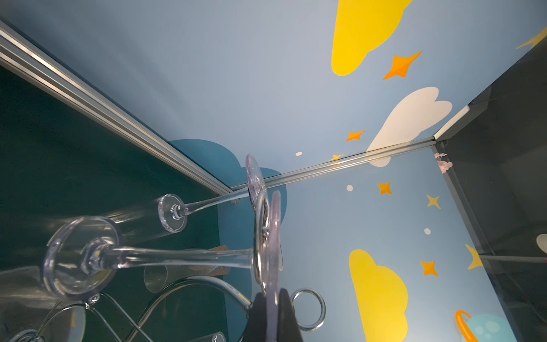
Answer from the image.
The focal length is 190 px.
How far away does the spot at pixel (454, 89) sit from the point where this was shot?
That's 508 millimetres.
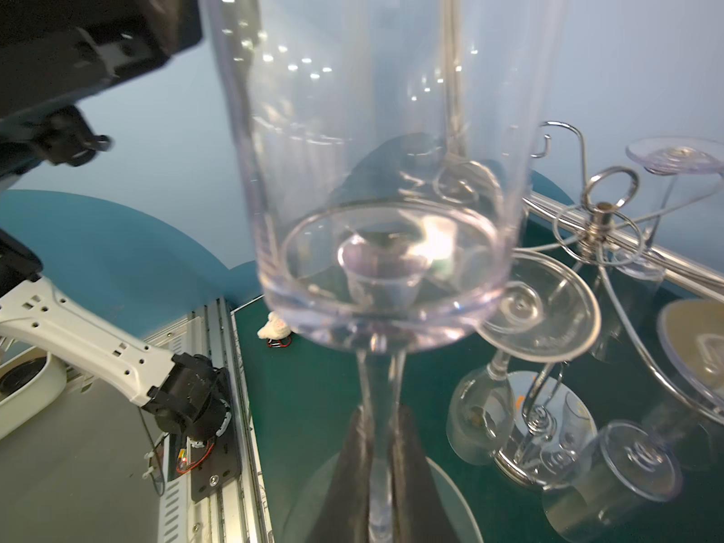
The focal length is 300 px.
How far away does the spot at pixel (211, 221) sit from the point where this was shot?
That's 688 millimetres.
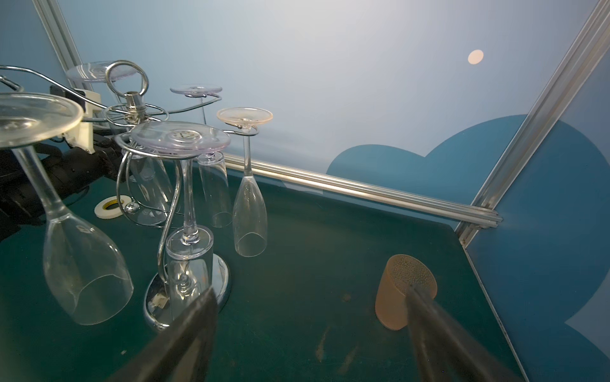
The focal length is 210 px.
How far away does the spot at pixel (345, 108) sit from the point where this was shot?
That's 546 millimetres.
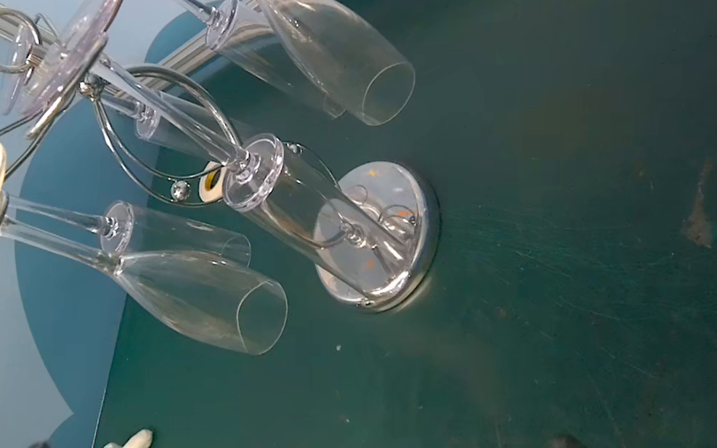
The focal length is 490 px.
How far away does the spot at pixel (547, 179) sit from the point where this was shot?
That's 421 millimetres.
